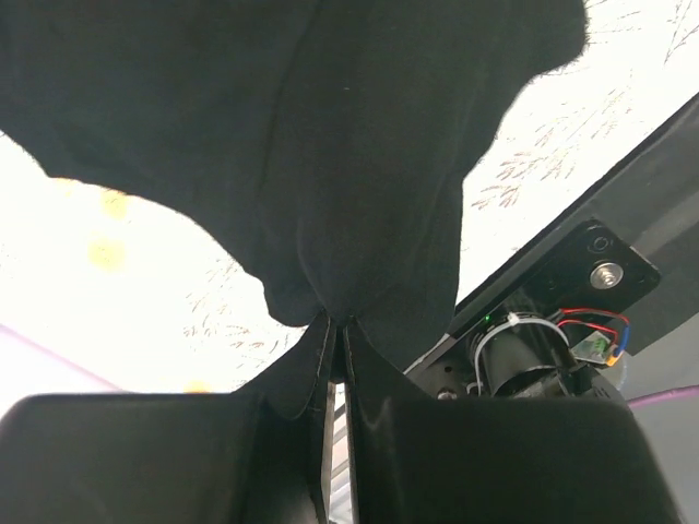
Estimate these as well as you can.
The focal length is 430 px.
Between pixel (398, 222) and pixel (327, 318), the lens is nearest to pixel (327, 318).
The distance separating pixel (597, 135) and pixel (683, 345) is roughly 18.0 cm.
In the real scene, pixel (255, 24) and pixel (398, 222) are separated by 12.5 cm, point to point.
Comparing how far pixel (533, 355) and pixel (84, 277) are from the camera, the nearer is pixel (533, 355).
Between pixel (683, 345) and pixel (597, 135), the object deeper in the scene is pixel (683, 345).
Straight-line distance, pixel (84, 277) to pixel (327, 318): 27.4 cm.
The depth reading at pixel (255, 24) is 21.8 cm.
